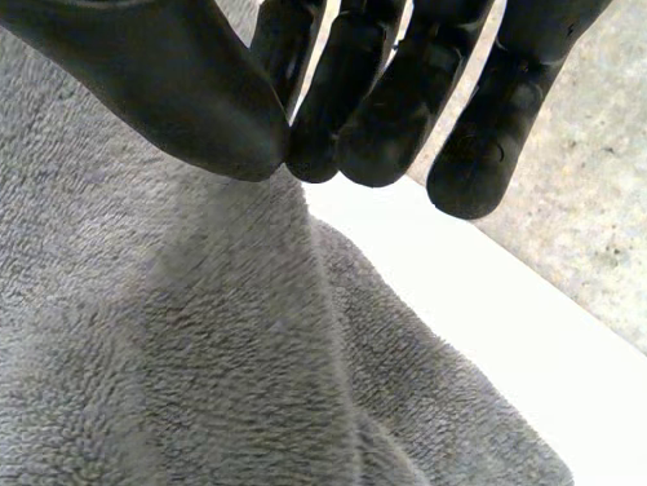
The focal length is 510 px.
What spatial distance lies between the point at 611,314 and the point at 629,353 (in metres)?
0.049

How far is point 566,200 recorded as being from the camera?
62.3cm

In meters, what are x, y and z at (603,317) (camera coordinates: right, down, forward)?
(0.331, 0.087, 0.614)

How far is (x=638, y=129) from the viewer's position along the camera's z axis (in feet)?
1.887

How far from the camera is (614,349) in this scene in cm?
57.1

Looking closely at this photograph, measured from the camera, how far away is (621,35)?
0.573m

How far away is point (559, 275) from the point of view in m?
0.636

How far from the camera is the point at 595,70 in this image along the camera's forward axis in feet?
1.940

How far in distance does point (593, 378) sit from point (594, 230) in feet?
0.625

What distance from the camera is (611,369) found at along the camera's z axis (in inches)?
20.93

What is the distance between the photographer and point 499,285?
57.1cm

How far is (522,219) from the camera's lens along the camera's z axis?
0.653 meters

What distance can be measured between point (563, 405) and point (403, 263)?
0.186 m

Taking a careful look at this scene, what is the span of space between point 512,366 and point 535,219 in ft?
0.823

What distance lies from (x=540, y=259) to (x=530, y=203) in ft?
0.232

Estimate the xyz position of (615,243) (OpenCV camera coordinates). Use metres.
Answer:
(0.339, 0.000, 0.600)

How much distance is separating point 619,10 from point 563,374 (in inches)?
16.16

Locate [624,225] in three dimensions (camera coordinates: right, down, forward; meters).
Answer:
(0.346, -0.020, 0.593)
